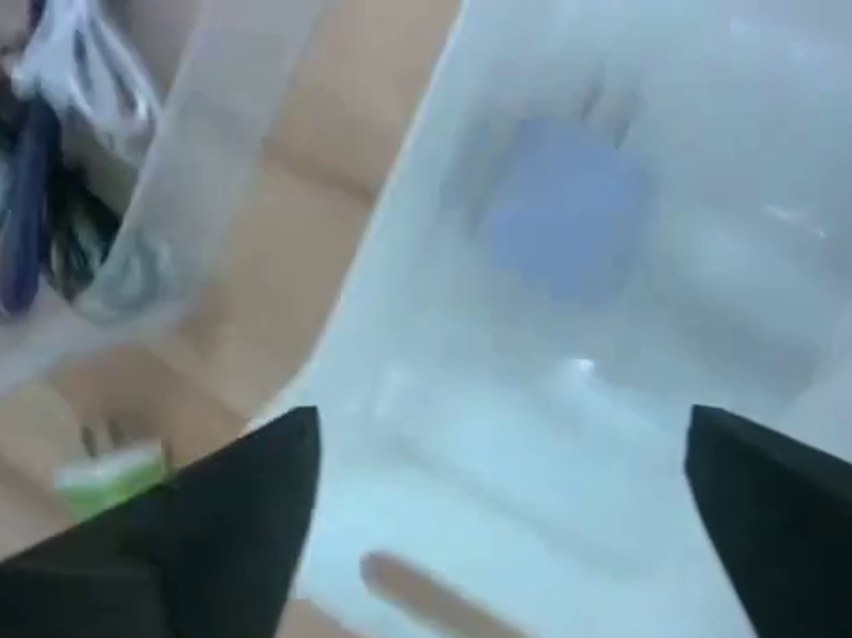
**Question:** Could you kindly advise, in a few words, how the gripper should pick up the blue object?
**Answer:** Grip its body gently, avoiding the prongs

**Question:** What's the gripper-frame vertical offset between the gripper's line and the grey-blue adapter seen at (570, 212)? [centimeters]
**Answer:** 2.3cm up.

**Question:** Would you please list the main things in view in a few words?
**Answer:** Two pale containers, blue pronged object, green-and-white pronged object, white cord, dark gripper fingers, wooden surface

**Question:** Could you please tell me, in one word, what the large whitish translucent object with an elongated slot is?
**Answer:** Bin

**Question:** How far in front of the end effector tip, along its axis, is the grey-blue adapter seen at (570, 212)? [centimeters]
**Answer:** Around 11.4cm.

